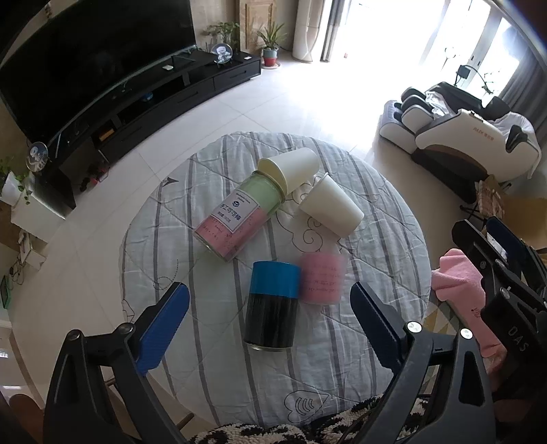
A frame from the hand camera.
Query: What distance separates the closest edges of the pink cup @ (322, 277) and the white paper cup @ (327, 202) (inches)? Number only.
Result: 1.7
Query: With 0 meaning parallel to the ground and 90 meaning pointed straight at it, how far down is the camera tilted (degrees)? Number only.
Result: 66
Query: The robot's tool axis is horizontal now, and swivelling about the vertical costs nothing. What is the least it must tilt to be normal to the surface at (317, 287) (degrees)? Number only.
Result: 64
